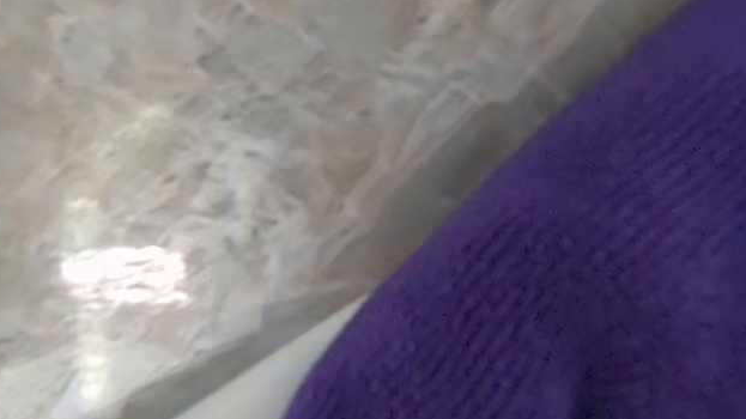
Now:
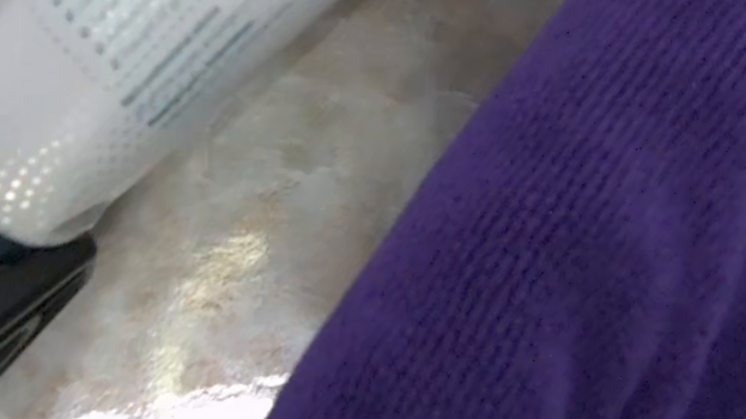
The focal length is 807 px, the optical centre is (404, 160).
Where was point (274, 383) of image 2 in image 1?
out of view
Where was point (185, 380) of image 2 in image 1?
out of view
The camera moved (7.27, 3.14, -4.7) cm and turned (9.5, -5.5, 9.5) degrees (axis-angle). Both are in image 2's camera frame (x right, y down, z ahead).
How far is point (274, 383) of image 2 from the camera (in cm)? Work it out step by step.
Same point in image 1: out of view, so can't triangulate
Estimated depth ≈ 15.4 cm
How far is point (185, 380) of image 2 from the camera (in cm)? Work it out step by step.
Same point in image 1: out of view, so can't triangulate
Estimated depth ≈ 15.4 cm
